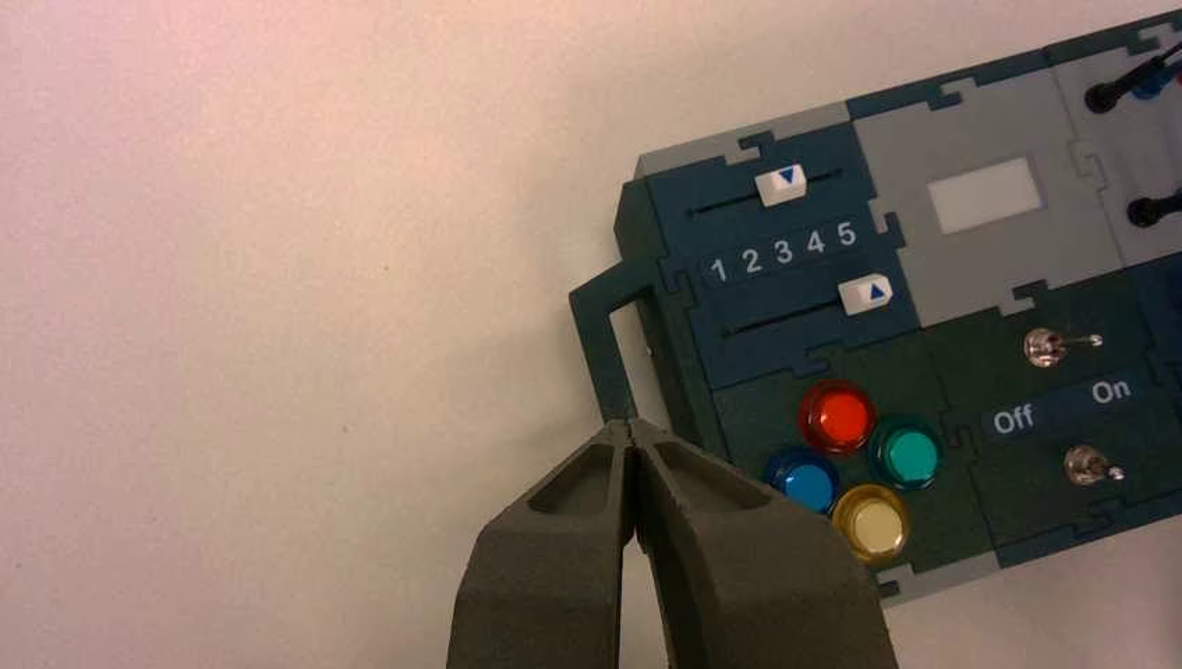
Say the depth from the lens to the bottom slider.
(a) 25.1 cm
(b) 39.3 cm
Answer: (a)
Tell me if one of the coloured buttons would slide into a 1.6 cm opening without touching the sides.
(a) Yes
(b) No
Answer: (b)
